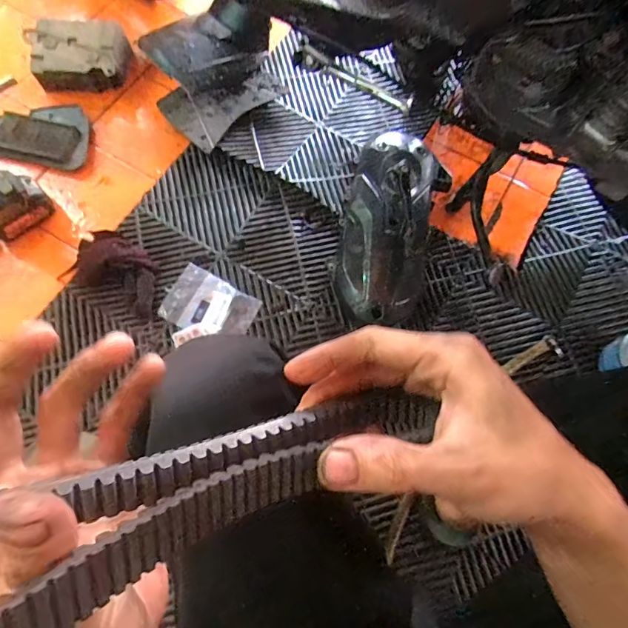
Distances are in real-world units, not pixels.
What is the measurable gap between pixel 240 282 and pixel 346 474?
2.151ft

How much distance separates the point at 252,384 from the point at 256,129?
0.77 metres

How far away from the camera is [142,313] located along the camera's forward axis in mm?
768

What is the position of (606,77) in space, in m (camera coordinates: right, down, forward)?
(0.392, -0.317, 0.591)

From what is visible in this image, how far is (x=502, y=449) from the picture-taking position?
0.642ft

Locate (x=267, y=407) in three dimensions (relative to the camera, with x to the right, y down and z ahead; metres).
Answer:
(-0.029, 0.059, 0.280)

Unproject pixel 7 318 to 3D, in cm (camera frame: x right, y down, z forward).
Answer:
(-56.4, 0.9, 81.2)

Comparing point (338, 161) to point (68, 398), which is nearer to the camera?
point (68, 398)

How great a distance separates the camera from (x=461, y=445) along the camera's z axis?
0.19 m

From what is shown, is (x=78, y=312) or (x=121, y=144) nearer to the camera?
(x=78, y=312)

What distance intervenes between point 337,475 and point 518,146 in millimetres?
685

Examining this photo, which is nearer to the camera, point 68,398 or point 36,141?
point 68,398

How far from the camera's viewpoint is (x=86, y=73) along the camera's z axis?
903 mm

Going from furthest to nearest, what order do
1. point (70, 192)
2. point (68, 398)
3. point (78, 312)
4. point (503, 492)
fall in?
point (70, 192) → point (78, 312) → point (68, 398) → point (503, 492)

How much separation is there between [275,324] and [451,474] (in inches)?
24.33

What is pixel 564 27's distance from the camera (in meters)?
0.53

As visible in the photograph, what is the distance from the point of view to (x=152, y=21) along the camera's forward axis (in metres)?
1.03

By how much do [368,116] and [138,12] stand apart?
610mm

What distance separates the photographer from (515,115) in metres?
0.68

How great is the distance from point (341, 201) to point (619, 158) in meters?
0.45

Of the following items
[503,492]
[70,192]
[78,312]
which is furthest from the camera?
[70,192]

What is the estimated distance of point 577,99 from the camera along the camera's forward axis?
0.64m

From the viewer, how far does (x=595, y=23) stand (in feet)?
1.66
